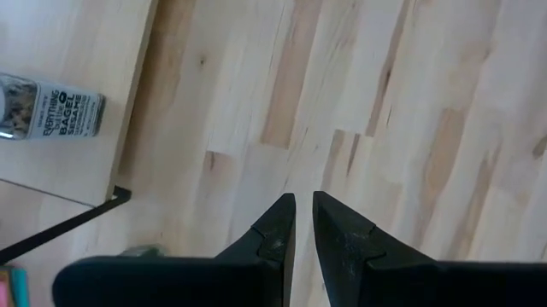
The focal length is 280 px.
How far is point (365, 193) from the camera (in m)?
0.302
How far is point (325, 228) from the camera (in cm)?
8.4
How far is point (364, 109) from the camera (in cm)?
29.4
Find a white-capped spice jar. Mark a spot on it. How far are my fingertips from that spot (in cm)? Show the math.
Where the fingertips would meet: at (301, 204), depth: about 11.0 cm
White-capped spice jar: at (48, 110), depth: about 19.7 cm
Ahead = object depth - fingertip depth = 19.7 - 11.0 = 8.7 cm
Right of the fingertips: about -17.4 cm
Down from the fingertips: about -5.2 cm
Straight-line distance = sqrt(ahead^2 + right^2 + down^2) = sqrt(8.7^2 + (-17.4)^2 + (-5.2)^2) = 20.1 cm
